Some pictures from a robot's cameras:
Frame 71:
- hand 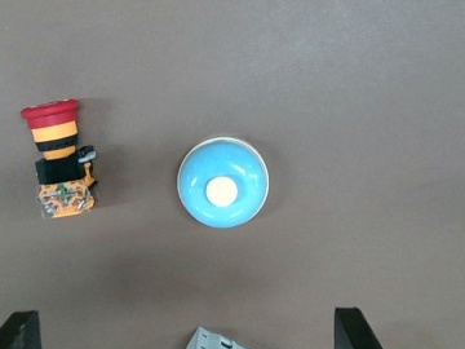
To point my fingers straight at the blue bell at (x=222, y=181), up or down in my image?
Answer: To line up on the blue bell at (x=222, y=181), the camera view shows the gripper should go up.
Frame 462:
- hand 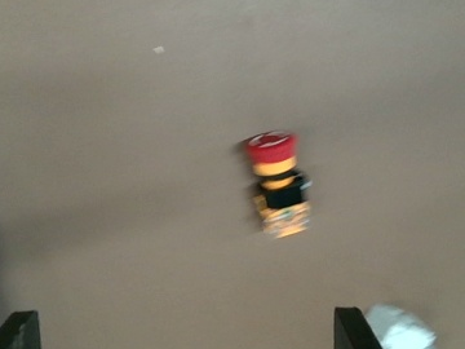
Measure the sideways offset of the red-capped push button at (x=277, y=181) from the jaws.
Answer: The lateral offset of the red-capped push button at (x=277, y=181) from the gripper fingertips is 0.06 m to the right.
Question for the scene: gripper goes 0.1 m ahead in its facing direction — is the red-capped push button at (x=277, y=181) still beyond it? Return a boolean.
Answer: True
